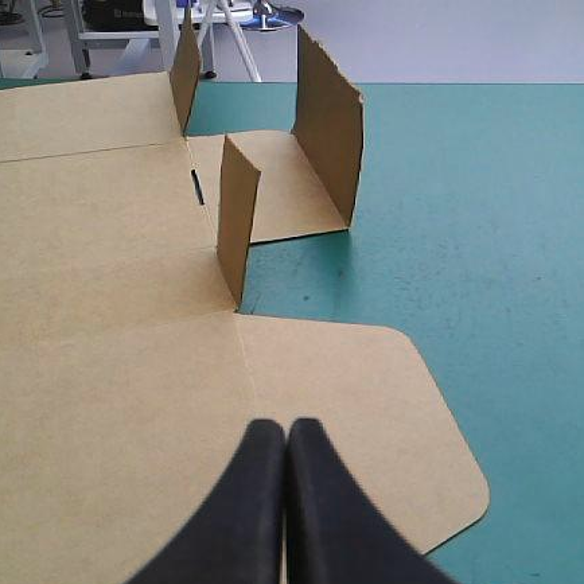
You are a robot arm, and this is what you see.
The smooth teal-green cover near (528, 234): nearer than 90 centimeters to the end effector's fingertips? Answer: Yes
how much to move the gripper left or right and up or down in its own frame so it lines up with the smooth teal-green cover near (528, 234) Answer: Right: 18.6 centimeters, down: 6.3 centimeters
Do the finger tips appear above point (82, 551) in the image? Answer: Yes
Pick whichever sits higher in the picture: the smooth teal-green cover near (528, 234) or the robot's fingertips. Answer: The smooth teal-green cover near (528, 234)
